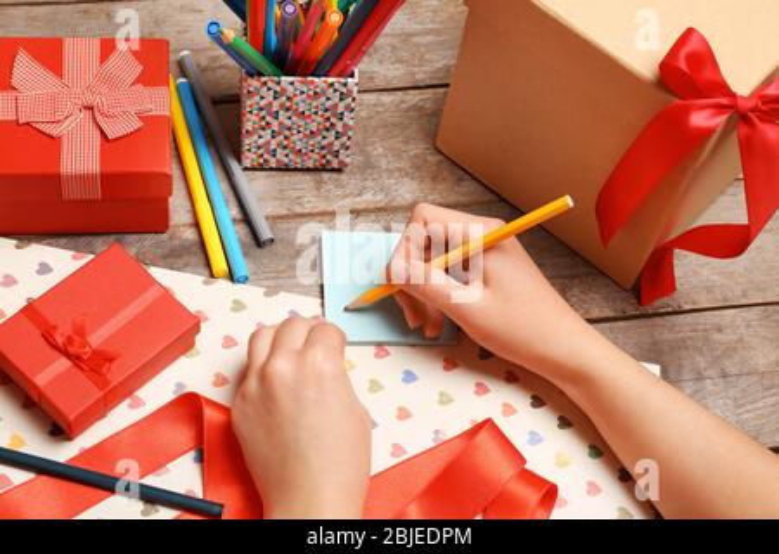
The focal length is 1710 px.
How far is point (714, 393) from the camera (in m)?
1.216
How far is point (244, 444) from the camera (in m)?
1.100
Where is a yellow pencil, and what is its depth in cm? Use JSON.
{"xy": [473, 248], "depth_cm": 115.5}
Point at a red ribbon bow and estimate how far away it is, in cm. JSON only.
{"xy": [82, 350], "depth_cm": 110.2}
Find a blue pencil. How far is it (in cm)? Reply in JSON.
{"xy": [213, 186], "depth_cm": 122.6}
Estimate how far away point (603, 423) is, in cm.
114.6
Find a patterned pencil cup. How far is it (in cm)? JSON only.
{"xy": [296, 122], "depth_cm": 121.5}
